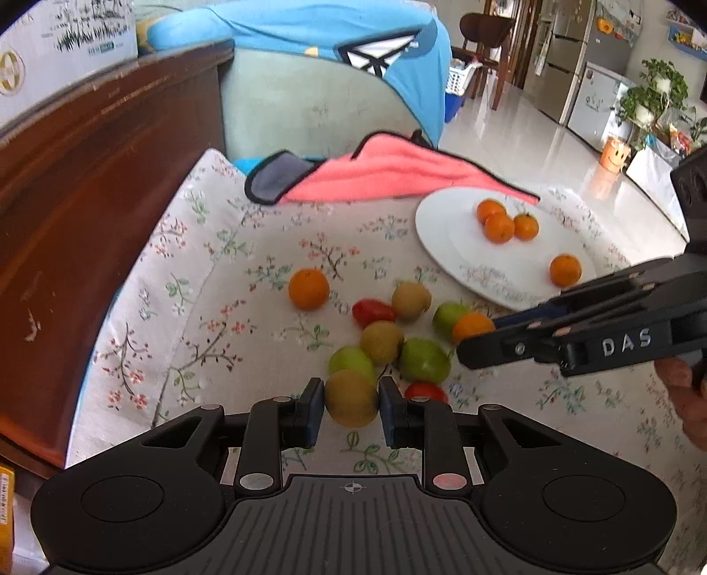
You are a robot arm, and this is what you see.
Fingers open to 10 millimeters. Is the orange at <308, 290> too wide for them? Yes or no?
yes
Where the white plate at <509, 274> is the reference, is the orange at <308, 290> right or left of it in the photo?
left
Getting the floral cloth at <202, 324> to the yellowish fruit at <349, 396> means moving it which way on screen, right or left?
right
When the white plate at <509, 274> is moved over to the yellowish fruit at <349, 396>, does it end up farther from the camera or closer to it?
closer
In the frame, which way do you look from the orange at <308, 290> to find the yellowish fruit at <349, 396>: down or up?
down
